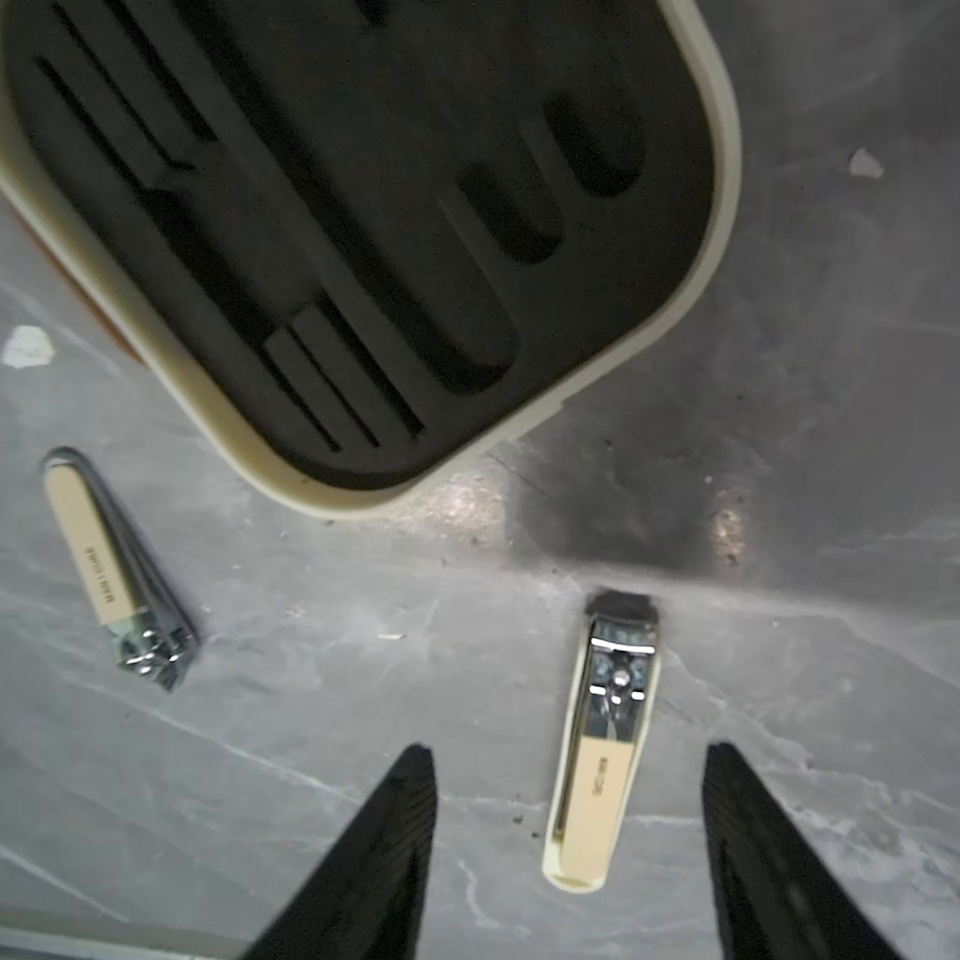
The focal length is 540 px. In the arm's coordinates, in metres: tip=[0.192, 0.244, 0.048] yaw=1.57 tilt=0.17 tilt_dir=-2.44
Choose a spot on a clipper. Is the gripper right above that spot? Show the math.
Clipper: pixel (618, 666)
Where the gripper would land: (562, 634)
Offset right in the picture ~ 0.014 m
Offset up in the picture ~ 0.000 m
Picture right, in the arm's axes = (cos(yaw), sin(yaw)) = (cos(1.57), sin(1.57)) = (0.001, 1.000)
Picture up, in the arm's axes = (-sin(yaw), cos(yaw)) = (-1.000, 0.001)
Move = offset right * picture right + offset up * picture up = 0.014 * (0.001, 1.000) + 0.000 * (-1.000, 0.001) = (0.000, 0.014) m
Goal = tip + move = (0.192, 0.244) + (0.000, 0.014) = (0.192, 0.258) m
Distance to move = sqrt(0.000**2 + 0.014**2) = 0.014 m
Lined up (within 0.02 m)? 0.014 < 0.02, so yes
